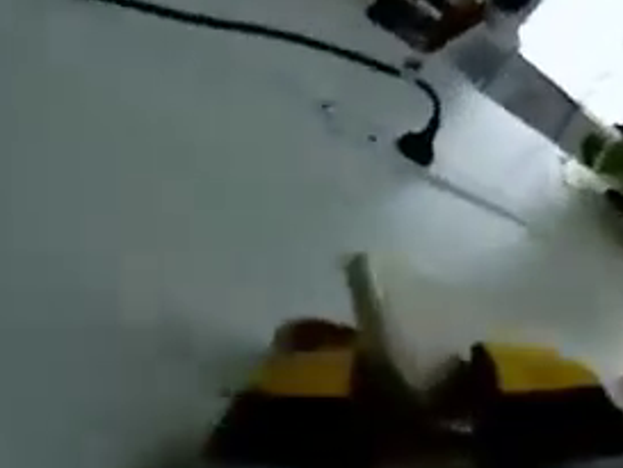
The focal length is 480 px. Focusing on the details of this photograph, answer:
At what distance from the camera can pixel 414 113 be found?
0.533 metres

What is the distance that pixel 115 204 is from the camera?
0.575ft

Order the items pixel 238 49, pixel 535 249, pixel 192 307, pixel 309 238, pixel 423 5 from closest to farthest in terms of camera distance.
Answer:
pixel 192 307 < pixel 309 238 < pixel 238 49 < pixel 535 249 < pixel 423 5

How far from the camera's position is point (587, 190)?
944mm

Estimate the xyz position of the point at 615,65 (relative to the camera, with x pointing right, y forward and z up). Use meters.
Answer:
(2.083, 2.659, 1.124)

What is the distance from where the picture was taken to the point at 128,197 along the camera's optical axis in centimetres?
18.2

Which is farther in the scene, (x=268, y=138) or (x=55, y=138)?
(x=268, y=138)

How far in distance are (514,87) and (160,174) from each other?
244.3cm

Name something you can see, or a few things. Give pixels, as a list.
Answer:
- black cable [174,17]
- thin pale utensil [373,309]

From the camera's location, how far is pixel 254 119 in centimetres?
29.1

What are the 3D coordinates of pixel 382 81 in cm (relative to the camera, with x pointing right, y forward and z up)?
(8.5, 56.0, 18.7)

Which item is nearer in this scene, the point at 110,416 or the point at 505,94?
the point at 110,416

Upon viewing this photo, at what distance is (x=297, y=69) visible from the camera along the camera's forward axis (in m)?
0.408

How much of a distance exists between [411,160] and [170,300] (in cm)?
29.2

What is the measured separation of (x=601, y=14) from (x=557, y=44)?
44.6 centimetres

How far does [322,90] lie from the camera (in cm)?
40.7

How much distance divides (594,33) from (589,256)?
3.314 m

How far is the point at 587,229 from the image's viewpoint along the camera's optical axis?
0.616 metres
